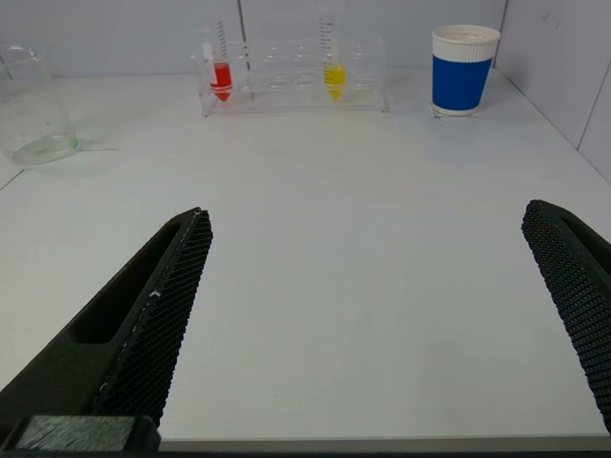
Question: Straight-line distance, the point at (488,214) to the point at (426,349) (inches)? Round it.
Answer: 6

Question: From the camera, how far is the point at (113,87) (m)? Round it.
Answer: 0.66

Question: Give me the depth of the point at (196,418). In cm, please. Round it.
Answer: 22

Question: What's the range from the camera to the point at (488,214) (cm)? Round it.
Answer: 34

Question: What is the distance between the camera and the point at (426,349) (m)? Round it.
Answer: 0.24

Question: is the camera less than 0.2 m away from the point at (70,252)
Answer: no

